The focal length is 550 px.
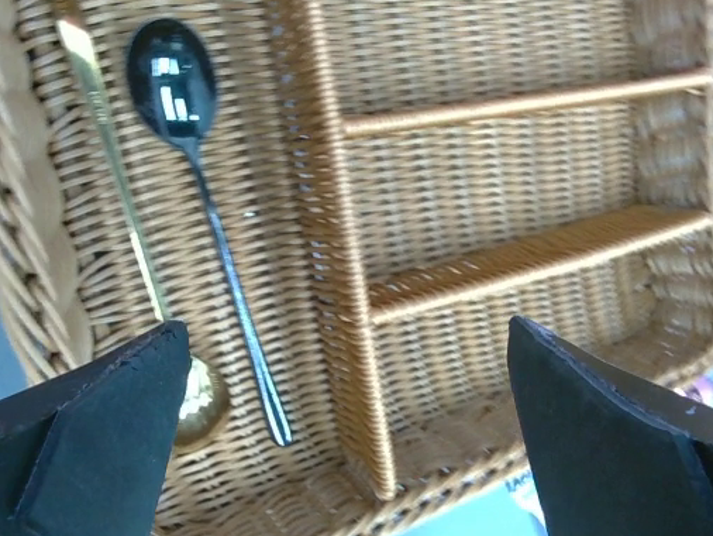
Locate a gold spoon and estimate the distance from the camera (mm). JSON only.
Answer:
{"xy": [117, 191], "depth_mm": 236}

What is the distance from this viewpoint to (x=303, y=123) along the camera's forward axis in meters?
0.244

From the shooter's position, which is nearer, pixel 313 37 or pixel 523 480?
pixel 313 37

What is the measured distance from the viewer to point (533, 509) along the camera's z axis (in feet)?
1.273

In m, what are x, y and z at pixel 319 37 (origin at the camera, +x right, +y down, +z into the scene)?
(-0.015, -0.091, 0.216)

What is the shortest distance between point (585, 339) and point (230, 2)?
308 mm

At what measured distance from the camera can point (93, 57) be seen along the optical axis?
0.731ft

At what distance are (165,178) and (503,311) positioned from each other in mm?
218

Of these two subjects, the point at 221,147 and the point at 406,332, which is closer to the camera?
the point at 221,147

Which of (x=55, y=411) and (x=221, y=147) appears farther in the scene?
(x=221, y=147)

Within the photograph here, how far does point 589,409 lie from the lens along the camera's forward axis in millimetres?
98

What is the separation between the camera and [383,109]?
29.5 centimetres

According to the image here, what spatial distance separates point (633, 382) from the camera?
0.326ft

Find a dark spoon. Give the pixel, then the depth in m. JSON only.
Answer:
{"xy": [216, 226], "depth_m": 0.257}

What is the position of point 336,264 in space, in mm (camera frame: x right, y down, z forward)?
(-9, -2, 250)

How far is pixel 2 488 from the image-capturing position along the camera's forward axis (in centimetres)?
6.9

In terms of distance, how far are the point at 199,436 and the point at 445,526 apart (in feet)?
0.606

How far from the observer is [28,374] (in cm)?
18.3

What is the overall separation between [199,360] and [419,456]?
0.422ft
